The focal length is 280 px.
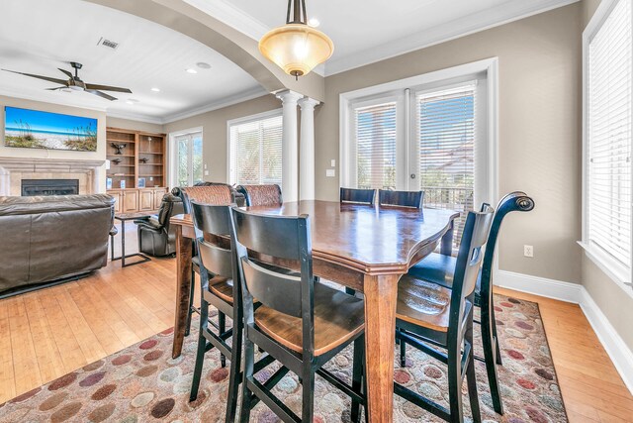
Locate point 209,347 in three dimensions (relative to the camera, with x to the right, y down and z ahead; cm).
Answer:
(-62, 78, 162)

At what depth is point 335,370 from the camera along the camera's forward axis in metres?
1.57

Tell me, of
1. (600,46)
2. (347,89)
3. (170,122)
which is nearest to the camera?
(600,46)

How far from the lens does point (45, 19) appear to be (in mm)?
3027

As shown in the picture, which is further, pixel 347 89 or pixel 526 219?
pixel 347 89

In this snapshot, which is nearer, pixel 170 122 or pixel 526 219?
pixel 526 219

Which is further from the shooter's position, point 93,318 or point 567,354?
point 93,318

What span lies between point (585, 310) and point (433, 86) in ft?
8.33

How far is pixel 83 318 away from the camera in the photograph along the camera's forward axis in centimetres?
216

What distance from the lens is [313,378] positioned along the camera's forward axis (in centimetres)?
86

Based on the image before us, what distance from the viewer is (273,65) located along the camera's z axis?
3412 mm

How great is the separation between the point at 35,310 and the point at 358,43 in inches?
163

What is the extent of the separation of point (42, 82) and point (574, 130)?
25.2ft

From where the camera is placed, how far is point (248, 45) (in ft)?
10.2

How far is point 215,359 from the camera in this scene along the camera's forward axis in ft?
5.49

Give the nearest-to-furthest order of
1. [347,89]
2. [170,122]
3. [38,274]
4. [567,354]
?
[567,354] → [38,274] → [347,89] → [170,122]

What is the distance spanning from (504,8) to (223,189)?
3101 mm

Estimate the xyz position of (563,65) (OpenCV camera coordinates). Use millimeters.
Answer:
(2149, -1266, 2453)

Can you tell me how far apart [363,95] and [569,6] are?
2041mm

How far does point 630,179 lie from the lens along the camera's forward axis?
1533 millimetres

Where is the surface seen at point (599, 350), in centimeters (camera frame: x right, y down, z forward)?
(177, 86, 176)

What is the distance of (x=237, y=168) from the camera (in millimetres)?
5684

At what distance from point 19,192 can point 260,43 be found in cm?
643
